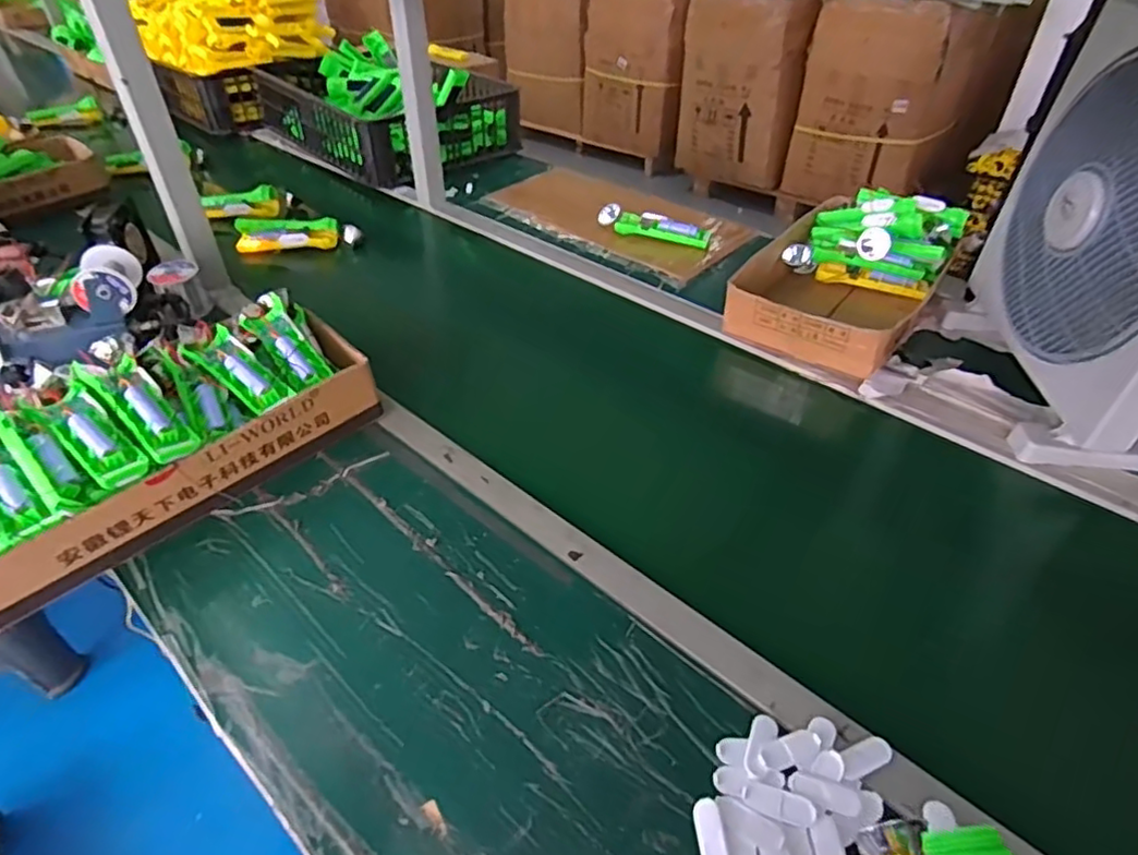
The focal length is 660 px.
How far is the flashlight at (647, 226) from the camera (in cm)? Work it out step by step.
Edge pixels: (597, 214), (711, 242)
True size ≈ 20.8 cm
Apparent size = √((711 − 597)² + (242 − 214)²) = 117 px
Distance = focal length × true size / apparent size = 660 × 20.8 / 117 = 117.3 cm
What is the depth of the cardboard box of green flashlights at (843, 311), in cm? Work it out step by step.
Edge pixels: (851, 198), (733, 336)
True size ≈ 26.9 cm
Apparent size = √((851 − 733)² + (336 − 198)²) = 182 px
Distance = focal length × true size / apparent size = 660 × 26.9 / 182 = 97.5 cm
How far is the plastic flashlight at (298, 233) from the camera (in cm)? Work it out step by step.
Edge pixels: (238, 236), (362, 236)
True size ≈ 21.8 cm
Apparent size = 362 − 238 = 124 px
Distance = focal length × true size / apparent size = 660 × 21.8 / 124 = 116.0 cm
